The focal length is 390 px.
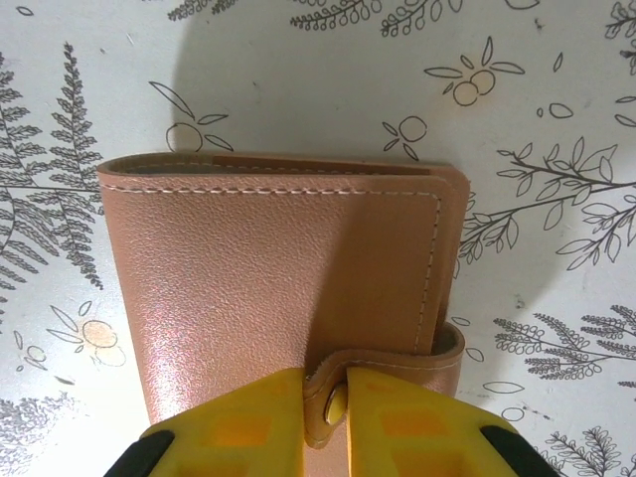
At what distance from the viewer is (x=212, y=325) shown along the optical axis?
8.7cm

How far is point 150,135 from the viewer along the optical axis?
0.090 metres

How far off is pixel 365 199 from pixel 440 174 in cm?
2.2

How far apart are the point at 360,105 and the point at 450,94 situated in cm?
1.9

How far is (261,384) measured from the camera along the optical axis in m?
0.080

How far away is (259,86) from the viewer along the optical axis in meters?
0.084

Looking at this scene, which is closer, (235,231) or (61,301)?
(235,231)

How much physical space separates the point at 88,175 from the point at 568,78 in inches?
4.38

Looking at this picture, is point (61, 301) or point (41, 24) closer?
point (41, 24)

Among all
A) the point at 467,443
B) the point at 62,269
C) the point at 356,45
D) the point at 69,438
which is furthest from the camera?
the point at 69,438

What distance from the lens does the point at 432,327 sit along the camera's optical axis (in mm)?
86

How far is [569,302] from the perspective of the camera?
99 millimetres

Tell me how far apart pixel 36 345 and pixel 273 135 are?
3.97 inches

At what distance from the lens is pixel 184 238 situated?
0.258ft

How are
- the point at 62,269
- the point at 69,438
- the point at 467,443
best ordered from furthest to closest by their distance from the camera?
the point at 69,438 → the point at 62,269 → the point at 467,443

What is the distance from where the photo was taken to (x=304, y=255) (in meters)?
0.080

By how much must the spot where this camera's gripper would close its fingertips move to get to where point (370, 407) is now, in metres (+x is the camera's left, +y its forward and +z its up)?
(-0.008, -0.024, 0.005)

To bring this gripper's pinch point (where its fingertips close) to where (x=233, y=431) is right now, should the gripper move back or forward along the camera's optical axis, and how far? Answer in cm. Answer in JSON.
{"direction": "back", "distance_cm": 2.4}

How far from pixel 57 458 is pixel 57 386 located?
37 millimetres

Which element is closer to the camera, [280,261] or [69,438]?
[280,261]

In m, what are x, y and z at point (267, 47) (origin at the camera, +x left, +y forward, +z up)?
(0.011, 0.081, 0.040)

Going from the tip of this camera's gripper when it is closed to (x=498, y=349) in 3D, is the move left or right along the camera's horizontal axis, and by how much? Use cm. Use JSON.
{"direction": "right", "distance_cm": 4.8}

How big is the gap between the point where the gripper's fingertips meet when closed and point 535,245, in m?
0.061

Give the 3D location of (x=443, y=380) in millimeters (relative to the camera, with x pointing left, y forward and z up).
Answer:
(-29, 90, -33)

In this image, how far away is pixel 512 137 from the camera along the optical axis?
0.277 feet

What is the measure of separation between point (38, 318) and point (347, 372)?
95 mm

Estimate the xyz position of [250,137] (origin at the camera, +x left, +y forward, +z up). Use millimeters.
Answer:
(16, 89, 23)
